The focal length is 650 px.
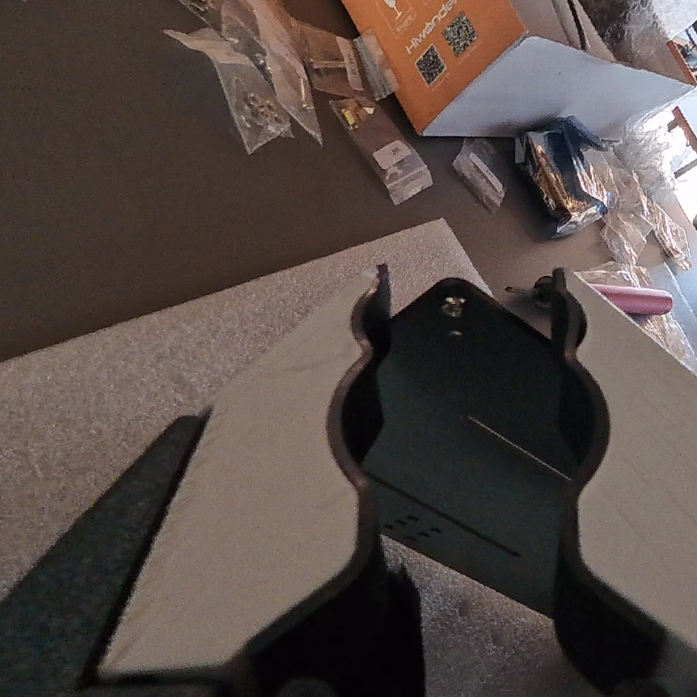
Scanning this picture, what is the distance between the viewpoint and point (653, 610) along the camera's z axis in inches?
2.45

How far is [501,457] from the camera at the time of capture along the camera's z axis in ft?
0.520

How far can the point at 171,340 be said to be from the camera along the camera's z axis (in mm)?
234

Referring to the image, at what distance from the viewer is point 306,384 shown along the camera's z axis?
0.101m

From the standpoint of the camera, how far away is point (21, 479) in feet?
0.633

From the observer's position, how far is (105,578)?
0.077 m

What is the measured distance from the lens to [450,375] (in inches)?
5.62
